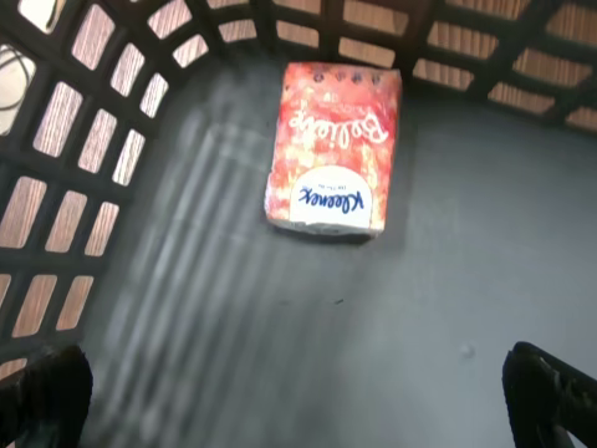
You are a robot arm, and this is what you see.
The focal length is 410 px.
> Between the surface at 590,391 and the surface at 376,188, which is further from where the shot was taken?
the surface at 376,188
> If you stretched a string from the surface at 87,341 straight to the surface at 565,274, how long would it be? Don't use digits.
twenty-three centimetres
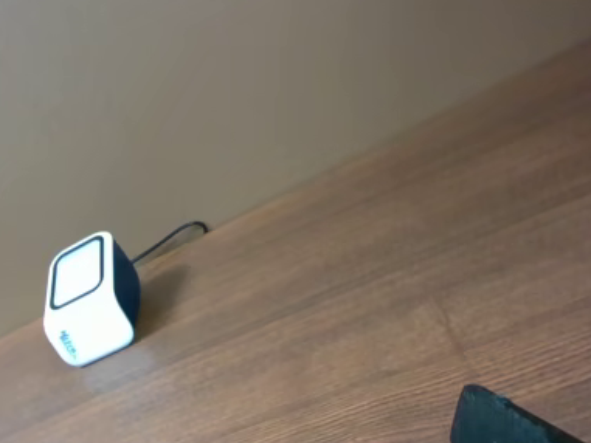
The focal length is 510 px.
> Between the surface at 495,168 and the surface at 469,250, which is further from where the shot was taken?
the surface at 495,168
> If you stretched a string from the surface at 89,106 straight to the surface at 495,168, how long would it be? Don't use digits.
forty-two centimetres
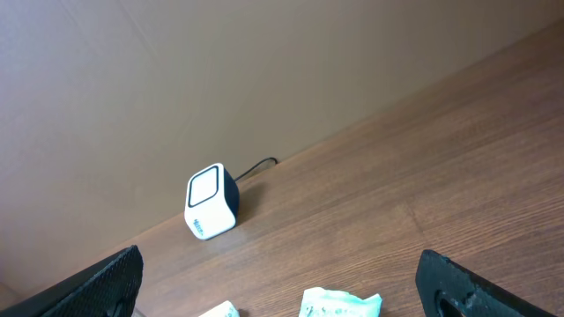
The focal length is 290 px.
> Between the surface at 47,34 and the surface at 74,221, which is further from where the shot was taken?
the surface at 74,221
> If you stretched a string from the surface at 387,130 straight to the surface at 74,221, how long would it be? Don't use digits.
seventy-nine centimetres
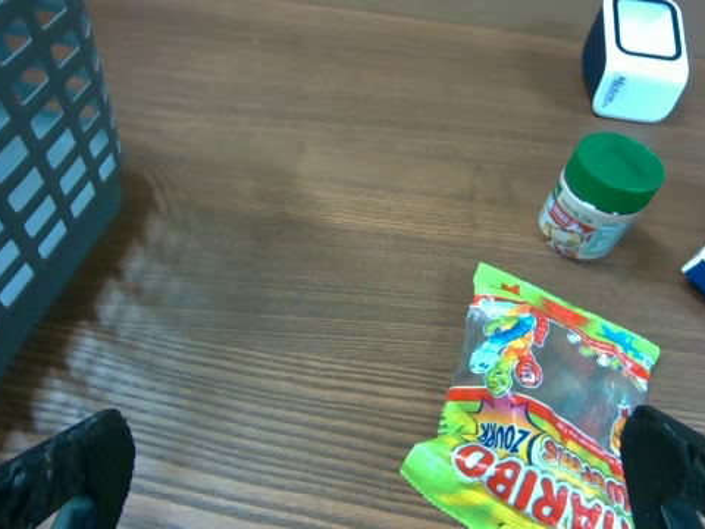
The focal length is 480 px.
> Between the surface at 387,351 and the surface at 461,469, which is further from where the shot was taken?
the surface at 387,351
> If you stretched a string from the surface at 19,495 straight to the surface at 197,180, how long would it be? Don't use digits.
thirty-eight centimetres
